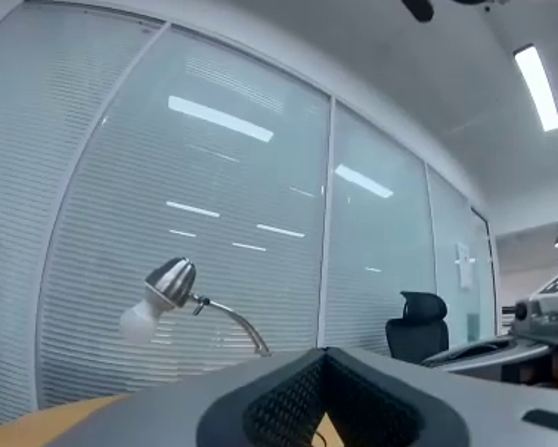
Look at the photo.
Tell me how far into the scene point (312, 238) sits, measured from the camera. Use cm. 103.9cm
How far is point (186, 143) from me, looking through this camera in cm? 90.9cm
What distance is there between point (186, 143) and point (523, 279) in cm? 461.1cm
